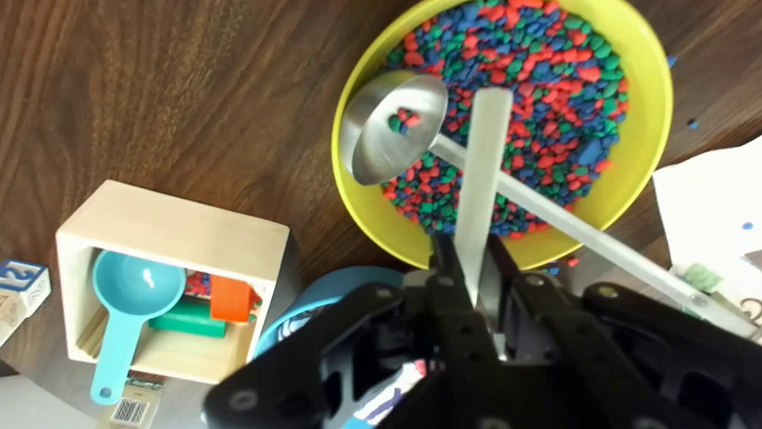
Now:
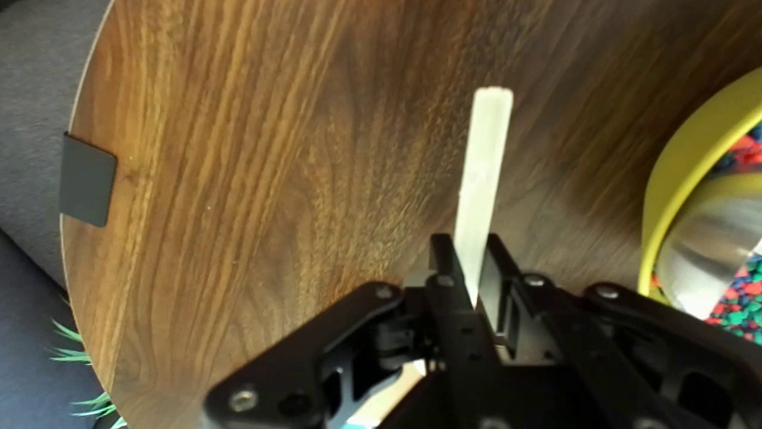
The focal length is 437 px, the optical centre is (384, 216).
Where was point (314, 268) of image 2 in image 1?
[106, 121]
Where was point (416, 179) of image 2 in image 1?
[199, 52]
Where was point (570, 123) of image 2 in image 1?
[326, 30]
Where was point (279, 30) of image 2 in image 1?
out of view
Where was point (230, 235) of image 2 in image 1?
[20, 70]
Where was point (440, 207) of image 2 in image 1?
[222, 82]
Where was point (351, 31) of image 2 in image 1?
out of view
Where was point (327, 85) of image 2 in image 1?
out of view
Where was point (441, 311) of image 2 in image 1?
on the gripper
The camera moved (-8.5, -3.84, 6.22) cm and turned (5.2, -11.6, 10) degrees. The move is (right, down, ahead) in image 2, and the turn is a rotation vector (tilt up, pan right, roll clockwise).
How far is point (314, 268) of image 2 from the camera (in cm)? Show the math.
In image 1: (106, 121)
Lens distortion: small
With the camera's turn undone = (106, 121) rotated by (-5.2, 11.6, -10) degrees = (212, 206)
Parallax in x = 212 − 314 = -102 px
Pixels from centre = 212 − 384 = -172 px
Depth = (focal length × move right − pixels from centre × move ahead) ÷ parallax = (437 × (-8.5) − (-172) × 6.22) ÷ (-102) = (-3714.5 − (-1069.84)) ÷ (-102) = -2644.66 ÷ (-102) = 25.9 cm
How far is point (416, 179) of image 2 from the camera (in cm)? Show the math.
In image 1: (199, 52)
Lens distortion: small
With the camera's turn undone = (199, 52) rotated by (-5.2, 11.6, -10) degrees = (280, 129)
Parallax in x = 280 − 416 = -136 px
Pixels from centre = 280 − 384 = -104 px
Depth = (focal length × move right − pixels from centre × move ahead) ÷ parallax = (437 × (-8.5) − (-104) × 6.22) ÷ (-136) = (-3714.5 − (-646.88)) ÷ (-136) = -3067.62 ÷ (-136) = 22.6 cm
